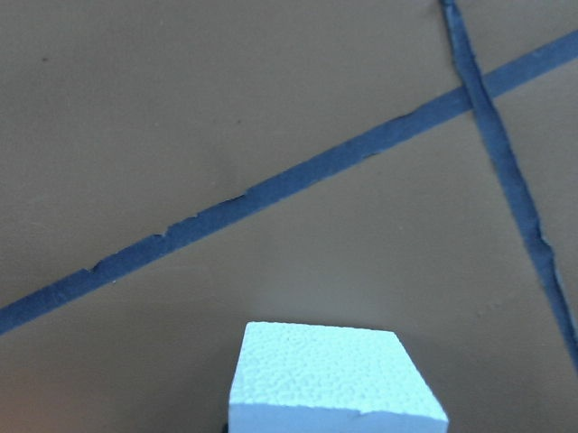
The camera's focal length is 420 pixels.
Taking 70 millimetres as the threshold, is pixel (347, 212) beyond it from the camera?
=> yep
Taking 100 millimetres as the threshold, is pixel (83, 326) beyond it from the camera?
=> yep
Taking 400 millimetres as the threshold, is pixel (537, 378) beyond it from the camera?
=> nope
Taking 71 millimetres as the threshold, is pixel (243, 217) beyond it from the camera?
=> yep
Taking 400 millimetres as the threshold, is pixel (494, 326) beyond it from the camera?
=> nope
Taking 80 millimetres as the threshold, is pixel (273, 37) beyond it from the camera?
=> yep
